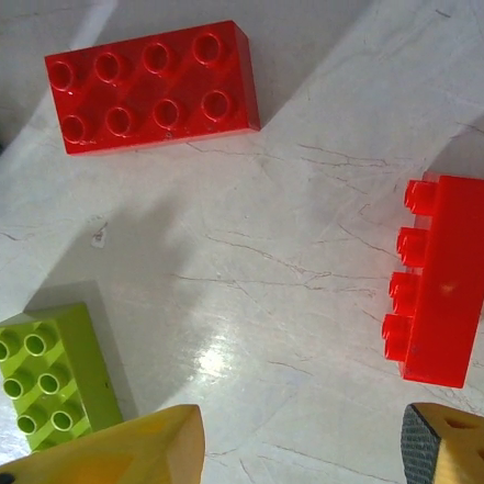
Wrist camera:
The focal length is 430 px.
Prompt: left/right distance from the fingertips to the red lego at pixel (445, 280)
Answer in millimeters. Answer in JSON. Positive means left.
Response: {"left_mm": -41}

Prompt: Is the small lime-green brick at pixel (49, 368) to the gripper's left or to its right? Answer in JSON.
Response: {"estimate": "left"}

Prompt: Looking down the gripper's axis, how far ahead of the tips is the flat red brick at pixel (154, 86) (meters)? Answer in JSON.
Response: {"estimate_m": 0.076}

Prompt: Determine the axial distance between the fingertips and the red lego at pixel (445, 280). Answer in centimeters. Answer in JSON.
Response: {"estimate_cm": 4.3}

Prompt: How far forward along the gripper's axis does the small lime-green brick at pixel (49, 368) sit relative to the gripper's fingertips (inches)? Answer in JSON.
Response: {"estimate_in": 2.4}

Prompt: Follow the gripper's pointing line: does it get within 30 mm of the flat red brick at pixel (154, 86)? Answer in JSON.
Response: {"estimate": false}

